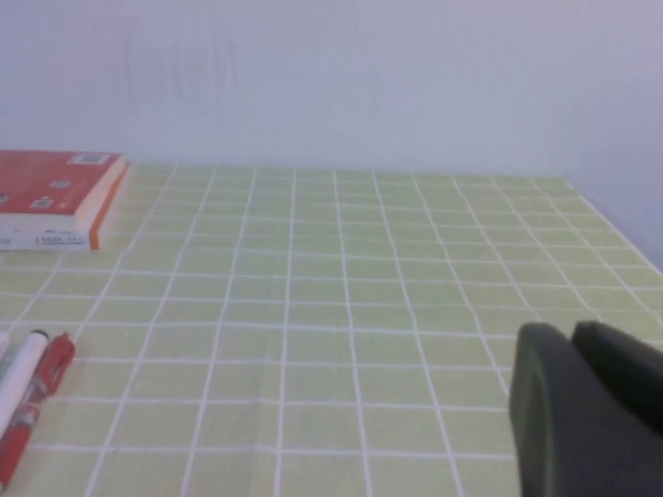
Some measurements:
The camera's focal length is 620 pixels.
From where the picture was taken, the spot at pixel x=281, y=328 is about 0.452 m away.
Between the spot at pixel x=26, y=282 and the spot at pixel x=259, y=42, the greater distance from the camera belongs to the spot at pixel x=259, y=42.
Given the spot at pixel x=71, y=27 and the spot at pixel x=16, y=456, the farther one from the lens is the spot at pixel x=71, y=27.
